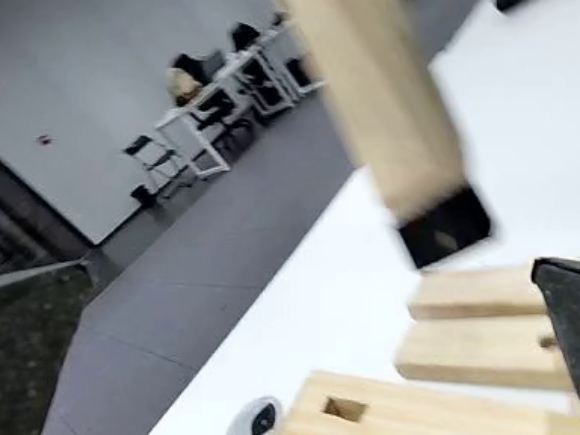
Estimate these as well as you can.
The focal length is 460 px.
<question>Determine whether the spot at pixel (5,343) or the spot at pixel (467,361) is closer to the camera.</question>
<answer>The spot at pixel (5,343).</answer>
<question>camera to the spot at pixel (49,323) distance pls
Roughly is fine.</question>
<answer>8 centimeters.</answer>
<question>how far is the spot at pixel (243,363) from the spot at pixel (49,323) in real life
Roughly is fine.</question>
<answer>36 centimeters.</answer>
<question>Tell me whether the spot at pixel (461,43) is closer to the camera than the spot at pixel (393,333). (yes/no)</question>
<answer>No.</answer>
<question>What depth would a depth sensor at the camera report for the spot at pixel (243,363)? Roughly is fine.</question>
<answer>42 centimeters.</answer>
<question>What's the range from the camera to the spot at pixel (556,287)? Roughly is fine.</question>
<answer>8 centimeters.</answer>
